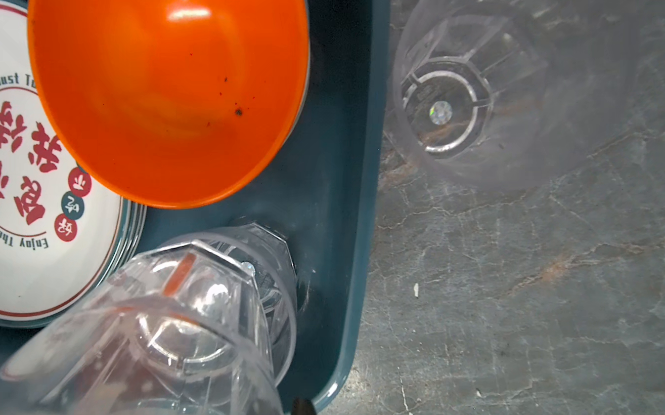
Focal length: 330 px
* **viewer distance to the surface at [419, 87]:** 23 cm
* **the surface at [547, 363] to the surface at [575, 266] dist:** 6 cm
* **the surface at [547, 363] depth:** 25 cm
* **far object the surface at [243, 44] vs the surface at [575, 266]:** the surface at [575, 266]
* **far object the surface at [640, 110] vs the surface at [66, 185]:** the surface at [640, 110]
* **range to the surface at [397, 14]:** 23 cm
